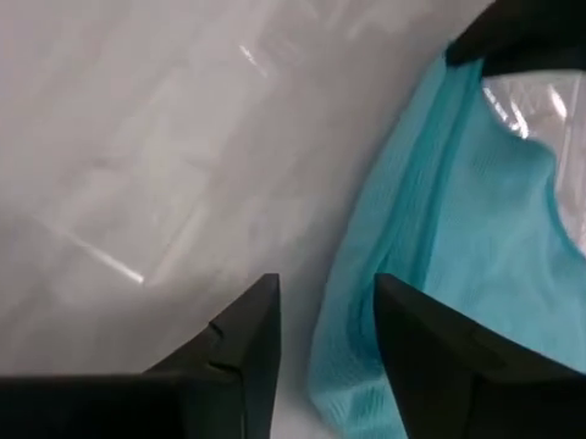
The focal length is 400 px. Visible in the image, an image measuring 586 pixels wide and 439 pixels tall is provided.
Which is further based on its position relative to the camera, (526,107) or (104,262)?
(526,107)

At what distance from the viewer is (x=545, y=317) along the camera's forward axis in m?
0.25

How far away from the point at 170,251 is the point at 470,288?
6.06 inches

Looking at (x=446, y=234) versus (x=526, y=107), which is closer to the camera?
(x=446, y=234)

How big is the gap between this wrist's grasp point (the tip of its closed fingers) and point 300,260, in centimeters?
4.0

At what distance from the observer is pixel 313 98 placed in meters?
0.16

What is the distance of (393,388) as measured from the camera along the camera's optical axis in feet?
0.30

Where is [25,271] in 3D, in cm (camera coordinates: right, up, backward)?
(-6.5, -1.3, -9.4)

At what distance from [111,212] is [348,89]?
0.11m

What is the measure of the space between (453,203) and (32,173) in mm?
181

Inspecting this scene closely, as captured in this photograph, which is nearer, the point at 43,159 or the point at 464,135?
the point at 43,159

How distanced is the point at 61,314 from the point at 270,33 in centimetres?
11.9

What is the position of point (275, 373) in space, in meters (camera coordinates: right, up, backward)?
(-0.005, -0.040, -0.103)

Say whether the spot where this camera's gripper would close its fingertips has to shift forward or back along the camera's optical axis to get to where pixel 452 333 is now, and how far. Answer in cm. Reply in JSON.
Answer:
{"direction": "back", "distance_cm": 3.7}

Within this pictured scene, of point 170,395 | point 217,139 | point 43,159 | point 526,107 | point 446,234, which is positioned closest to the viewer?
point 170,395

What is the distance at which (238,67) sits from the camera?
14.0cm

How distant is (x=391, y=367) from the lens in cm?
9.1

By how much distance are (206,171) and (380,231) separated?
71 mm

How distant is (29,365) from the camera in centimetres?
9.3

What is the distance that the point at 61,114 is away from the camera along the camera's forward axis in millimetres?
103

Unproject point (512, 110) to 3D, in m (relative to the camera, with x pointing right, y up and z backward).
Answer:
(0.150, 0.075, -0.273)

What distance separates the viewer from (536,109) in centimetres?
29.9

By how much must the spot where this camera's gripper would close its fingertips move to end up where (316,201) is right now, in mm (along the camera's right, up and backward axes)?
(0, 26, -47)

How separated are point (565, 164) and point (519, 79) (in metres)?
0.09

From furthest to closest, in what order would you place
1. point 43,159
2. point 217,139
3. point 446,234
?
point 446,234 > point 217,139 > point 43,159

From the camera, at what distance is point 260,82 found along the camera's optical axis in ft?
0.48

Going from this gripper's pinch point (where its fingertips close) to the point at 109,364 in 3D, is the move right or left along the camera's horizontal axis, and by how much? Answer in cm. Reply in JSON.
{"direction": "left", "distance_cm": 5.8}
